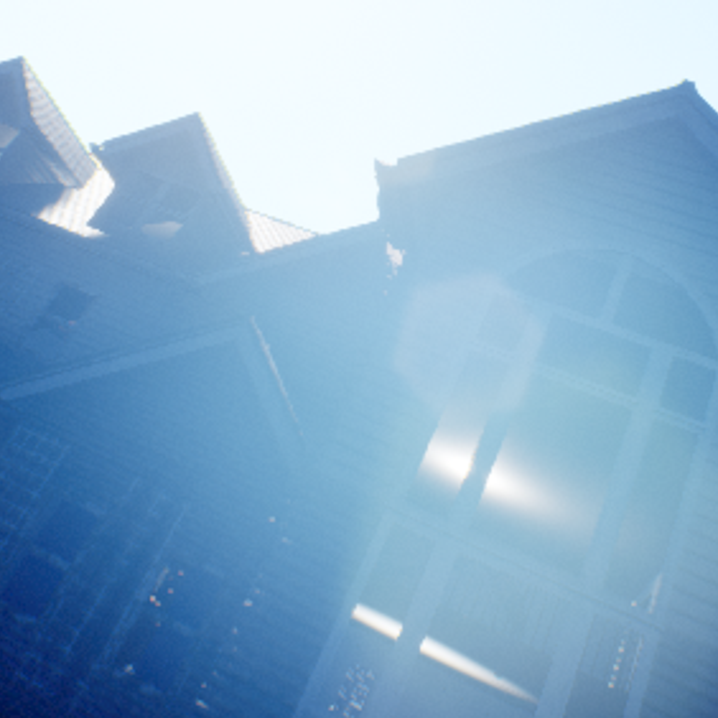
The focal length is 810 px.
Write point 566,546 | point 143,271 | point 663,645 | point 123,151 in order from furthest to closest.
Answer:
1. point 566,546
2. point 123,151
3. point 143,271
4. point 663,645

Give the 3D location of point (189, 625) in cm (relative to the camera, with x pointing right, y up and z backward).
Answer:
(-217, -339, -1174)

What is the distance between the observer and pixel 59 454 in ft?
41.1

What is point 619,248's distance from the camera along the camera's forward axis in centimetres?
844

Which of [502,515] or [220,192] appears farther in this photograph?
[502,515]

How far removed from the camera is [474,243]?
8723 mm

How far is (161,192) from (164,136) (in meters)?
1.24

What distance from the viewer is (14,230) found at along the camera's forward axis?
57.4 feet

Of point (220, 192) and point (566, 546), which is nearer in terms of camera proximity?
point (220, 192)

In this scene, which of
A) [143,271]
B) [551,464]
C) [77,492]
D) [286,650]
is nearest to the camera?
[286,650]

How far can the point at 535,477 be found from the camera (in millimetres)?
16524

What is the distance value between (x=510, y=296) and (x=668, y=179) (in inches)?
91.5

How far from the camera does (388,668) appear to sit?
726 cm

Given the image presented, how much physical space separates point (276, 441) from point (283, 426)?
1.86 ft

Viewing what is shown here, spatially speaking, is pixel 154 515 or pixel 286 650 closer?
pixel 286 650

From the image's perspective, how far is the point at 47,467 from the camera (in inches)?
491

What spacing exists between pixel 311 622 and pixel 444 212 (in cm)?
432

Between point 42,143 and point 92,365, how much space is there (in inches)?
340

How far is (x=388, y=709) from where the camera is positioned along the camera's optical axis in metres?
7.14

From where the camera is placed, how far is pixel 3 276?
17.1m

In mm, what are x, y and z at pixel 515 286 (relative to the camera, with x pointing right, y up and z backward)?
(1946, 929, -9869)

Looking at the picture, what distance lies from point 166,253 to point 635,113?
432 inches

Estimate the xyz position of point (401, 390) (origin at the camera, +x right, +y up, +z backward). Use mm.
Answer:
(443, -261, -8192)
